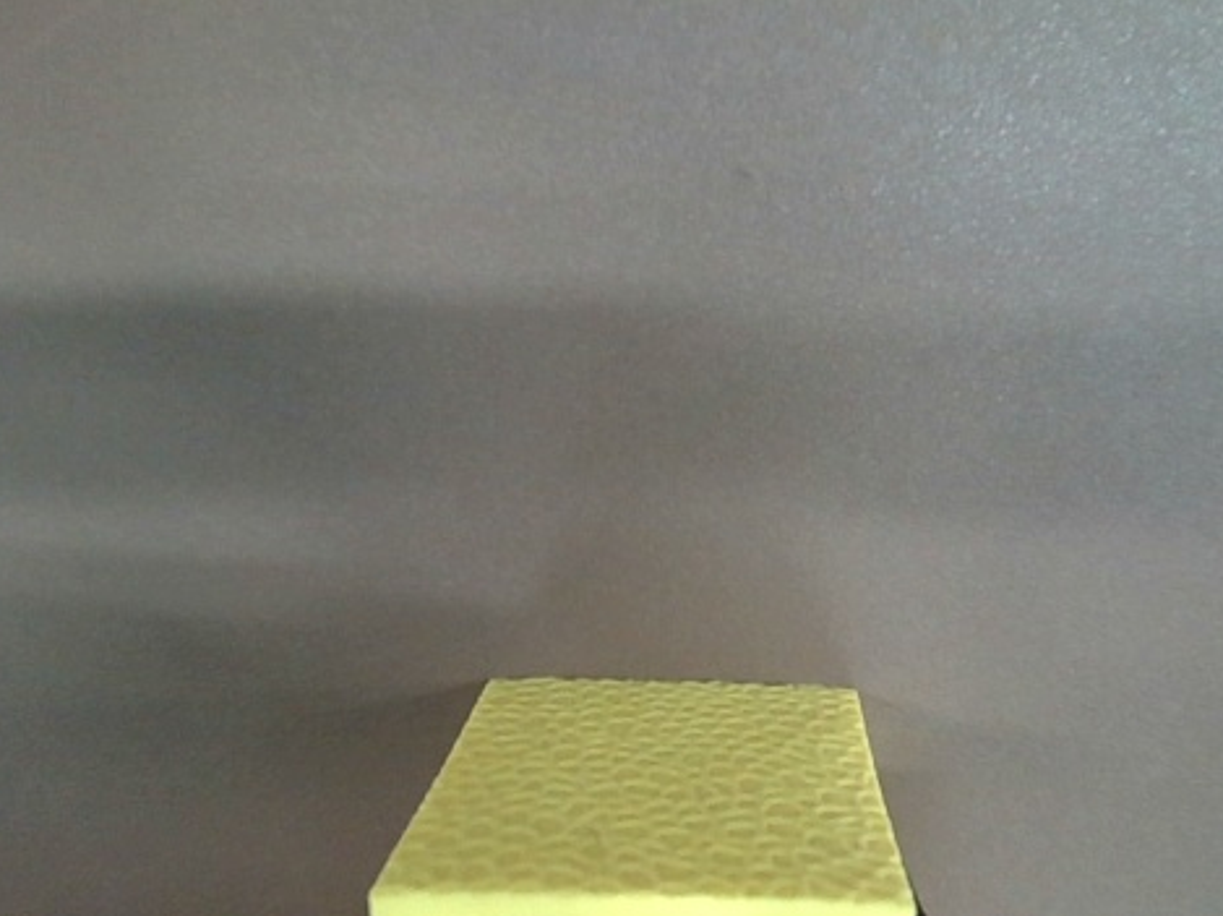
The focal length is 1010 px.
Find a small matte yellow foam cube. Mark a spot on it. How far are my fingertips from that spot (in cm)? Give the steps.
Where the fingertips would meet: at (662, 867), depth ≈ 16.4 cm
Small matte yellow foam cube: at (645, 901), depth ≈ 10.3 cm
Forward = object depth − fingertip depth = 10.3 − 16.4 = -6.1 cm
Right of the fingertips ≈ 0.2 cm
Down from the fingertips ≈ -1.8 cm
Total distance = √(forward² + right² + down²) = √((-6.1)² + 0.2² + (-1.8)²) = 6.4 cm
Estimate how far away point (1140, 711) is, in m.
0.166
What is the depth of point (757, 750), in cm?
13.9
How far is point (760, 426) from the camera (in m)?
0.155
